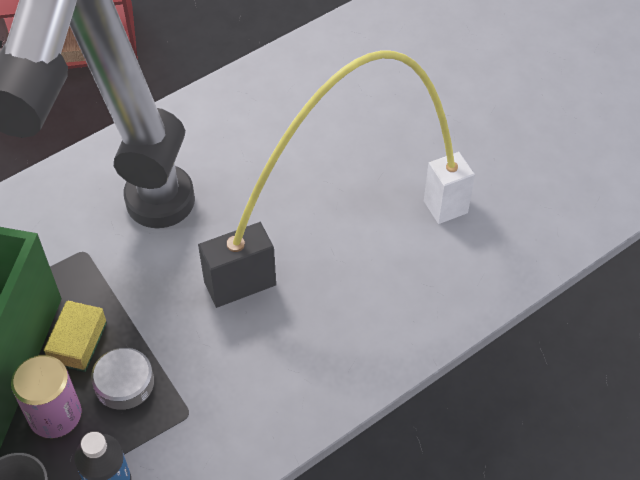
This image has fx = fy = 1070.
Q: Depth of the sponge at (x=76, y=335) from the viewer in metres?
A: 1.53 m
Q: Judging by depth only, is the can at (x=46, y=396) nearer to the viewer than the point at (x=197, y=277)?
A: Yes
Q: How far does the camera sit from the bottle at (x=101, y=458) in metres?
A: 1.35 m
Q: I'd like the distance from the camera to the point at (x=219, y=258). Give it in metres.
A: 1.54 m
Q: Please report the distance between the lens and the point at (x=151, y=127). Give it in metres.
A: 1.55 m
